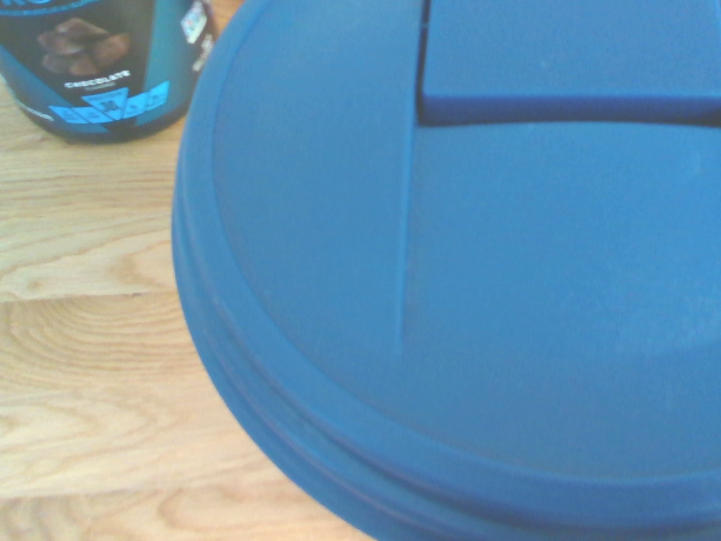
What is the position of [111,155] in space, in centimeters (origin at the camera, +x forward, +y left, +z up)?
(42.0, 14.6, 6.7)

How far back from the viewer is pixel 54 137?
1.406 feet

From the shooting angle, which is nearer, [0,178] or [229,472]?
[229,472]

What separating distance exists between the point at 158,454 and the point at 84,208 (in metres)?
0.152

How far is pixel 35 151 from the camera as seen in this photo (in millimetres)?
425

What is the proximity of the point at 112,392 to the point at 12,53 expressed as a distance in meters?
0.180

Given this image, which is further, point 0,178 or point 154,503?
point 0,178

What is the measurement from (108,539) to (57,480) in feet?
0.127

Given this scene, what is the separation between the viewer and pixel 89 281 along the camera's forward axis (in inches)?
15.06

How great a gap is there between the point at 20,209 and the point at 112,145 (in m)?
0.063

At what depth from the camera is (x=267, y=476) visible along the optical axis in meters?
0.330

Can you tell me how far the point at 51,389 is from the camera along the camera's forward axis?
0.354 m

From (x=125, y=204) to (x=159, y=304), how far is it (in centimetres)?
6.9

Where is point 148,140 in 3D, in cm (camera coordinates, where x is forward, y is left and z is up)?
(42.3, 12.5, 7.7)

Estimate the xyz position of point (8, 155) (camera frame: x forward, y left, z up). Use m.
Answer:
(0.424, 0.207, 0.068)

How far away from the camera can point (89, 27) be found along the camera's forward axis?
357 mm

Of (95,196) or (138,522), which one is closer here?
(138,522)

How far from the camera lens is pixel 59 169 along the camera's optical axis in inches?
16.44

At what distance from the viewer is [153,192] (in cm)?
40.7

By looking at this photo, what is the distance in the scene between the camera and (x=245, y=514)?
0.321m

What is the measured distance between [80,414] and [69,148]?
165 mm
